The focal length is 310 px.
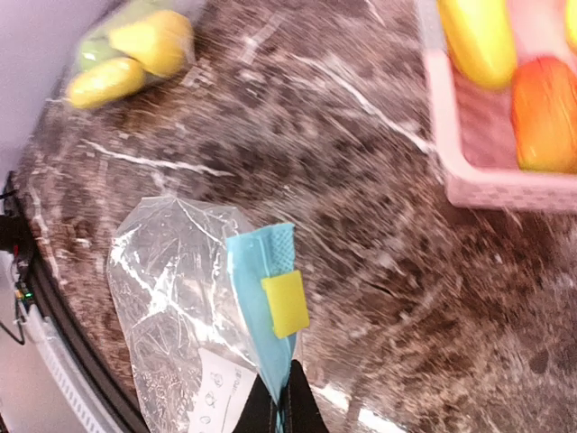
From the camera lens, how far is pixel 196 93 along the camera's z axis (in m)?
0.289

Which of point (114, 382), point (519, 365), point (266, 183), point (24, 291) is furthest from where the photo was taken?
point (24, 291)

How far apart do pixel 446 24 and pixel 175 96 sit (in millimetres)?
265

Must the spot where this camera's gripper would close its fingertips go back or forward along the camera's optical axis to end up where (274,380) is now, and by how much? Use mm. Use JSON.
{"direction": "back", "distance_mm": 19}

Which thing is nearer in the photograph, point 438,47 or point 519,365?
point 438,47

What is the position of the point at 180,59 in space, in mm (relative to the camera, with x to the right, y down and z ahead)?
(-102, -162, 278)

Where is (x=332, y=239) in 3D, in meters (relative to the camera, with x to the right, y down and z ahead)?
(0.036, 0.015, 0.209)

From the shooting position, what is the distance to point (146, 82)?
303 mm

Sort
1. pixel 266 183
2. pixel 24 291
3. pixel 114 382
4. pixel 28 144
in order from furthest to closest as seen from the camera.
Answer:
pixel 28 144 > pixel 24 291 > pixel 114 382 > pixel 266 183

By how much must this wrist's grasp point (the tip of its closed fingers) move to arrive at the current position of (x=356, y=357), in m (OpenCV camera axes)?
(0.050, 0.041, 0.093)

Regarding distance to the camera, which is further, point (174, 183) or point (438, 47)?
point (174, 183)

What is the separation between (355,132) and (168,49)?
0.660 ft

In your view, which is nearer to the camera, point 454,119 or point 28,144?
point 454,119

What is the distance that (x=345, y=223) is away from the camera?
0.208 metres

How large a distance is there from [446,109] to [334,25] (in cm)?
18.2

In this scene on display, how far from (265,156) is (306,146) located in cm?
3.5

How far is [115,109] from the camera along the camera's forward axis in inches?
13.63

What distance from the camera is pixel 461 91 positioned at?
0.602ft

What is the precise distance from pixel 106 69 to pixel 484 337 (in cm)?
42.2

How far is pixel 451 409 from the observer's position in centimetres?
15.4

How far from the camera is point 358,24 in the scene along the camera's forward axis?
0.761ft

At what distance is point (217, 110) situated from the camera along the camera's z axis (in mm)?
272

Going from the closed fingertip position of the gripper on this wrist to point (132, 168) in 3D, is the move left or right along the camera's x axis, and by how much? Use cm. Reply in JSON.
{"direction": "left", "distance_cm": 15.9}

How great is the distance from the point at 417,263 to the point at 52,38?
2.402 ft

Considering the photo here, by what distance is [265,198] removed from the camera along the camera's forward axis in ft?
0.771

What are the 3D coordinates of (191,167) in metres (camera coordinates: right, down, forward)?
(-0.080, -0.045, 0.271)

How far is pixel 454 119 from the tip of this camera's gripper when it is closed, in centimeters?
12.0
